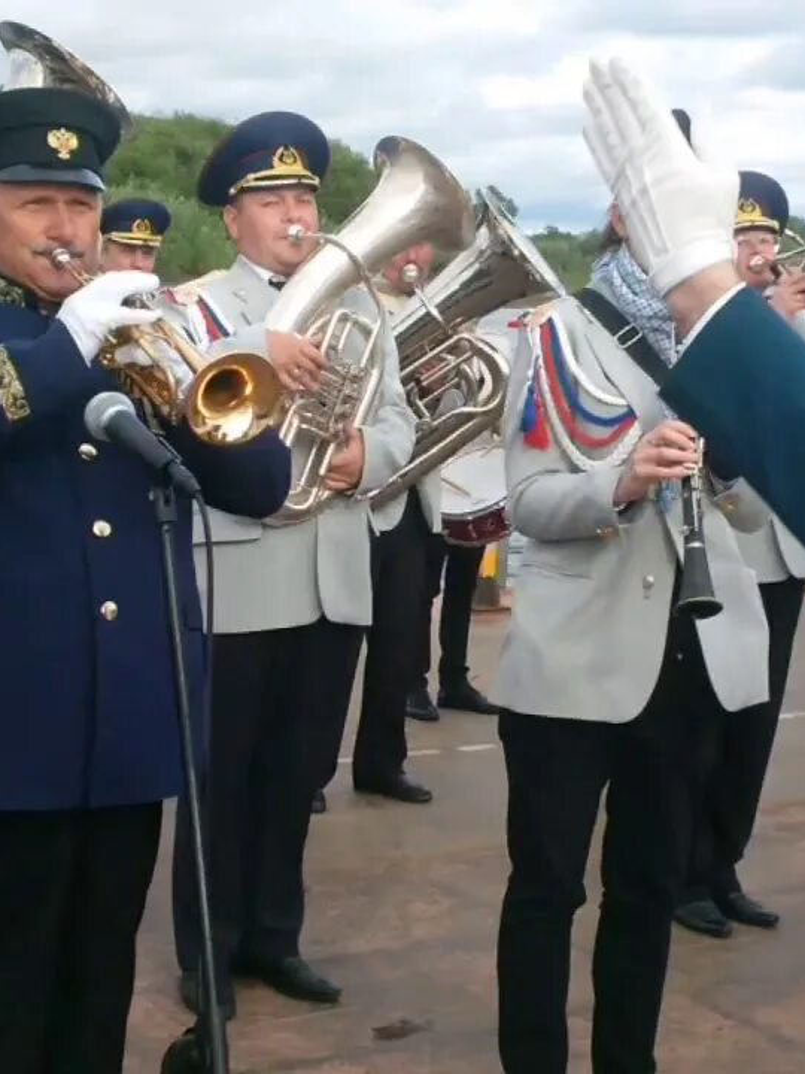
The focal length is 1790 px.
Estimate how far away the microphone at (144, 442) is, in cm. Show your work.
Edge pixels: (99, 393), (189, 497)
True span across the line of sight ≈ 20.1 cm
Apparent span = √((189 - 99)² + (497 - 393)²) = 138 px
Distance from the camera = focal length × true span / apparent span = 1790 × 20.1 / 138 = 260.7 cm
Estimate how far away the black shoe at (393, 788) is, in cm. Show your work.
Edge pixels: (353, 779), (431, 792)
True span across the line of sight ≈ 30.5 cm
Apparent span = √((431 - 353)² + (792 - 779)²) = 79 px
Distance from the camera = focal length × true span / apparent span = 1790 × 30.5 / 79 = 691.1 cm
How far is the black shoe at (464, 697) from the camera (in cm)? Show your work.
Edge pixels: (437, 697), (498, 707)
True span across the line of sight ≈ 29.1 cm
Apparent span = √((498 - 437)² + (707 - 697)²) = 62 px
Distance from the camera = focal length × true span / apparent span = 1790 × 29.1 / 62 = 840.1 cm
